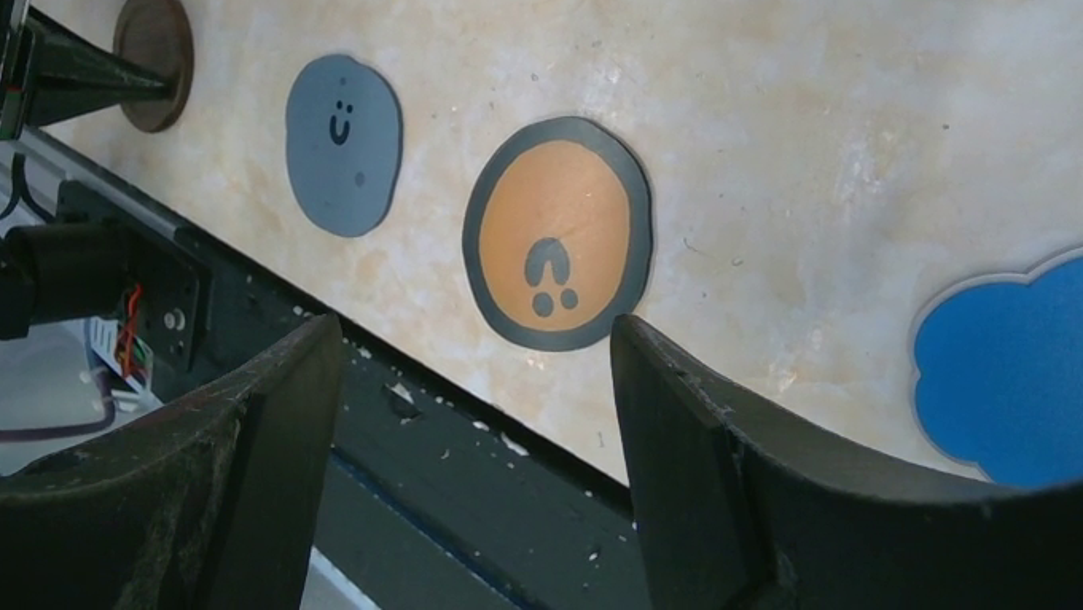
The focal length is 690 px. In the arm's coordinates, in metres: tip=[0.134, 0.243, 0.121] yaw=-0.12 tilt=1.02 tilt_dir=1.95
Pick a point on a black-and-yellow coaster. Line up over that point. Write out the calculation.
Black-and-yellow coaster: at (556, 236)
Spot straight below the gripper: (677, 288)
Error right in the image ≈ -0.047 m
Error up in the image ≈ 0.017 m
Image right, in the arm's axes = (cos(yaw), sin(yaw)) = (cos(-0.12), sin(-0.12)) = (0.993, -0.120)
Image up, in the arm's axes = (-sin(yaw), cos(yaw)) = (0.120, 0.993)
Move = error right × image right + error up × image up = -0.047 × (0.993, -0.120) + 0.017 × (0.120, 0.993) = (-0.045, 0.023) m
Goal = tip + move = (0.134, 0.243) + (-0.045, 0.023) = (0.089, 0.266) m
Length of the move = √((-0.045)² + 0.023²) = 0.051 m
Lined up before the move (within 0.02 m)? 0.051 ≥ 0.02, so no
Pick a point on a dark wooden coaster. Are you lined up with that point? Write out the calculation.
Dark wooden coaster: at (153, 35)
Spot straight below the gripper: (677, 288)
Error right in the image ≈ -0.337 m
Error up in the image ≈ 0.136 m
Image right, in the arm's axes = (cos(yaw), sin(yaw)) = (cos(-0.12), sin(-0.12)) = (0.993, -0.120)
Image up, in the arm's axes = (-sin(yaw), cos(yaw)) = (0.120, 0.993)
Move = error right × image right + error up × image up = -0.337 × (0.993, -0.120) + 0.136 × (0.120, 0.993) = (-0.318, 0.175) m
Goal = tip + move = (0.134, 0.243) + (-0.318, 0.175) = (-0.184, 0.418) m
Length of the move = √((-0.318)² + 0.175²) = 0.363 m
Lined up (within 0.02 m)? 0.363 ≥ 0.02, so no
